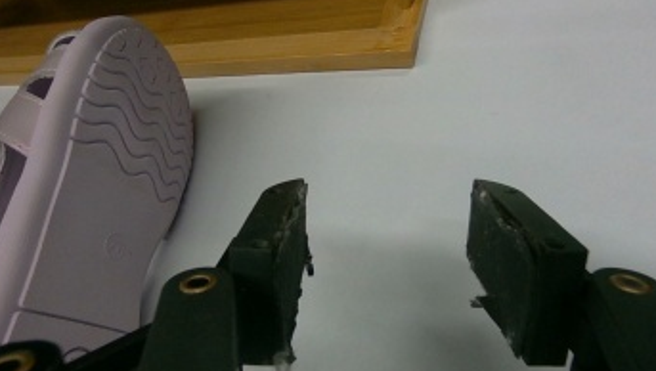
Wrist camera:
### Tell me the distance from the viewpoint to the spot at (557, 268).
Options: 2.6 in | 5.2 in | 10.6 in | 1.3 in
2.6 in

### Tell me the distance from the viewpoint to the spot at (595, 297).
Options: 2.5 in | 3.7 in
2.5 in

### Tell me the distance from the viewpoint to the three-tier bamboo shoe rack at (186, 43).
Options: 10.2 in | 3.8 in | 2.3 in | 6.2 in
10.2 in

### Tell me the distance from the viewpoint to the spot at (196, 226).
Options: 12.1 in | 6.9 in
6.9 in

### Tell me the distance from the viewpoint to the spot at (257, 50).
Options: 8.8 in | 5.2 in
8.8 in

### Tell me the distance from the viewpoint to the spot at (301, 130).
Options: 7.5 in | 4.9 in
7.5 in

